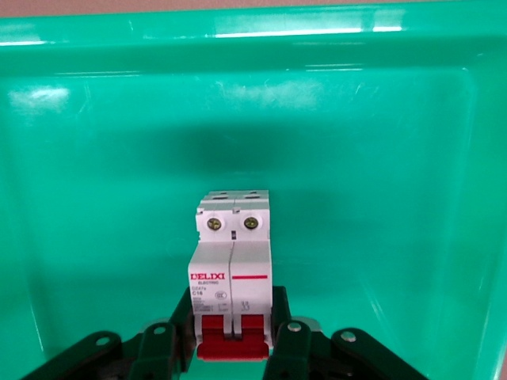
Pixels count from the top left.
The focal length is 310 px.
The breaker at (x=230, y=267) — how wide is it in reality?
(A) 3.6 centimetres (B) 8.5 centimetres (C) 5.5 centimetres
(A) 3.6 centimetres
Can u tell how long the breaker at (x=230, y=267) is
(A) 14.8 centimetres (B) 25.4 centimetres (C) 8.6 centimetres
(C) 8.6 centimetres
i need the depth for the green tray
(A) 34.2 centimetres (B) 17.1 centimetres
(B) 17.1 centimetres
